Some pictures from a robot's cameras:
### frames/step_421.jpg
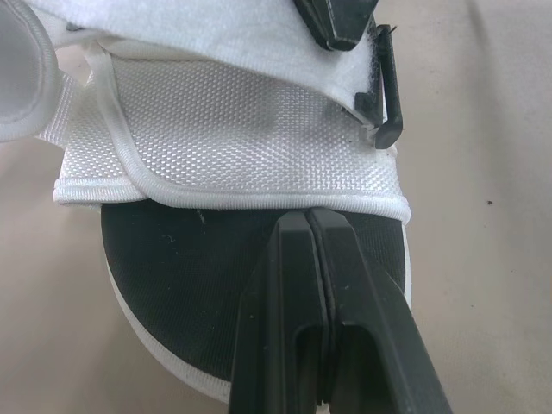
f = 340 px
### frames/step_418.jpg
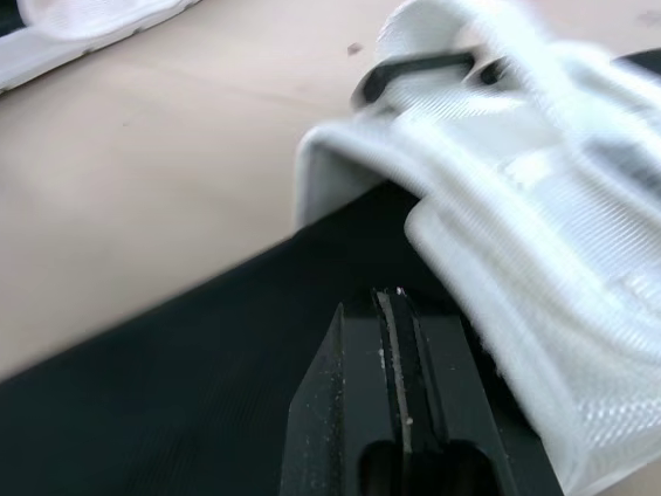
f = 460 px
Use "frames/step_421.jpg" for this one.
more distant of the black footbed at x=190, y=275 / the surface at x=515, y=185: The surface at x=515, y=185.
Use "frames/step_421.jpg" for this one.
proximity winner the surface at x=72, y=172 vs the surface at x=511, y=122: The surface at x=72, y=172.
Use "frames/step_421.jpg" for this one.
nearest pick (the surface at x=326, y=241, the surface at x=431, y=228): The surface at x=326, y=241.
